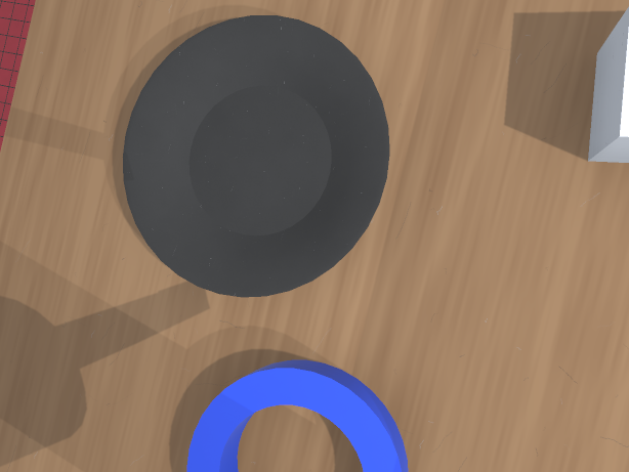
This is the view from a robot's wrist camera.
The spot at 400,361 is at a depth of 28 centimetres.
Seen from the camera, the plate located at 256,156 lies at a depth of 30 centimetres.
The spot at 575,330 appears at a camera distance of 26 centimetres.
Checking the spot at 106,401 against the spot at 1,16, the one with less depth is the spot at 106,401.
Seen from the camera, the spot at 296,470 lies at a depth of 29 centimetres.
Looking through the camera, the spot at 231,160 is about 31 centimetres away.
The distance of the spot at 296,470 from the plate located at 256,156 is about 17 centimetres.
